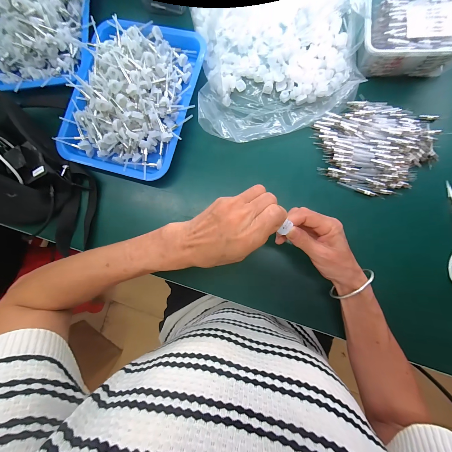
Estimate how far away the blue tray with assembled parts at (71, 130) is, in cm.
36.0
